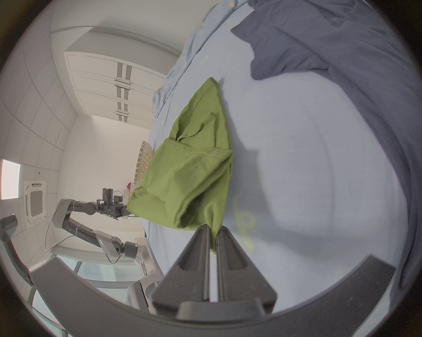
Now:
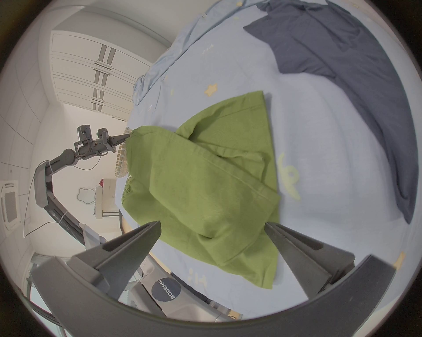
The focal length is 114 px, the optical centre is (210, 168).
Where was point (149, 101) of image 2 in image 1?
[163, 115]
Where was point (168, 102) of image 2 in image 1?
[172, 119]
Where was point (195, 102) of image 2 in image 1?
hidden
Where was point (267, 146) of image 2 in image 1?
[224, 182]
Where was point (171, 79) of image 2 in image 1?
[177, 95]
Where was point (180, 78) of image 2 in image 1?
[182, 94]
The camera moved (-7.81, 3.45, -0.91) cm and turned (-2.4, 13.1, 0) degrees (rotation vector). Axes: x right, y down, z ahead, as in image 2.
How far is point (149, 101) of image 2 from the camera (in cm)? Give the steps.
Same point in image 1: (163, 115)
Lens distortion: too large to triangulate
Depth by eye ≈ 56.5 cm
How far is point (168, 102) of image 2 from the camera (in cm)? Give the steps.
Same point in image 1: (172, 119)
Lens distortion: too large to triangulate
Depth by eye ≈ 35.8 cm
